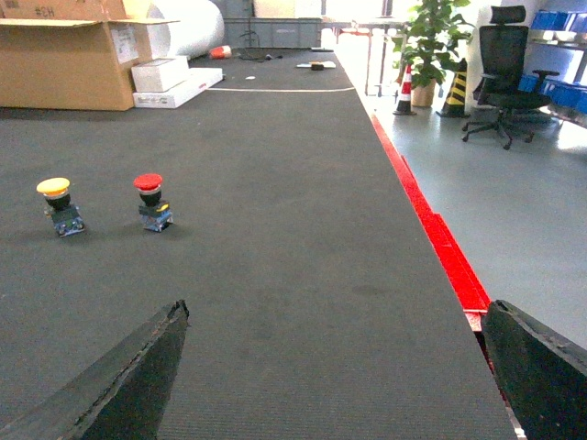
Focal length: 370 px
If I'm looking through this camera, how far away is the spot at pixel 366,122 in millimetres? No need to be exact.
=> 1061 mm
Of the spot at pixel 97,235 and the spot at pixel 243,315, which has the smaller depth?
=> the spot at pixel 243,315
Farther one, the spot at pixel 168,351 or the spot at pixel 271,134?
=> the spot at pixel 271,134
How far into the scene is the spot at pixel 341,126, counting from the camera in millimetres? No need to be exact.
=> 1026 mm
what is distance of the spot at pixel 32,19 to the camera
I need it in millimetres. No need to be exact.
=> 1014 mm
